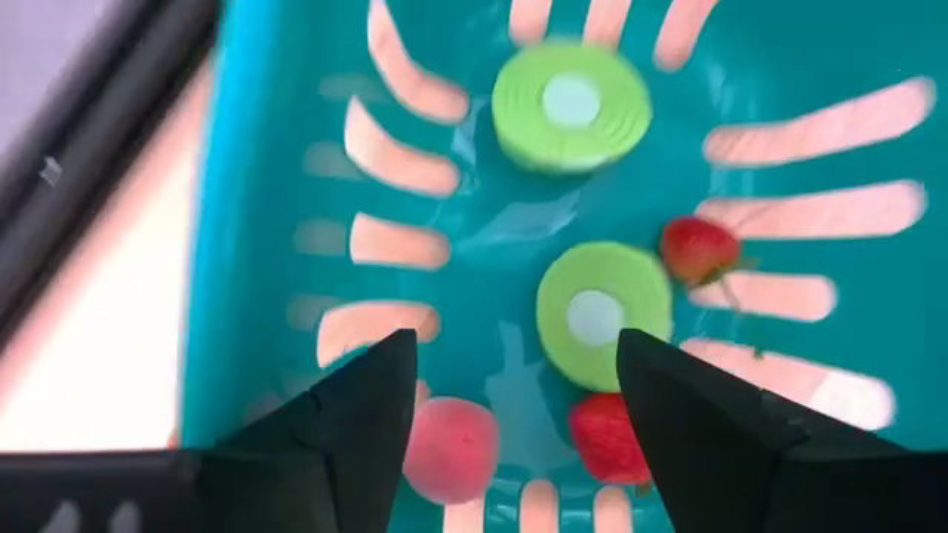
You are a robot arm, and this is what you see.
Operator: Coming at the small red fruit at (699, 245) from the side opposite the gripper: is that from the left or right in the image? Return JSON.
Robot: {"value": "right"}
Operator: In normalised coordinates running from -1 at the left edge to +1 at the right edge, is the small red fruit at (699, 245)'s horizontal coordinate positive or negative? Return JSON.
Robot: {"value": "positive"}
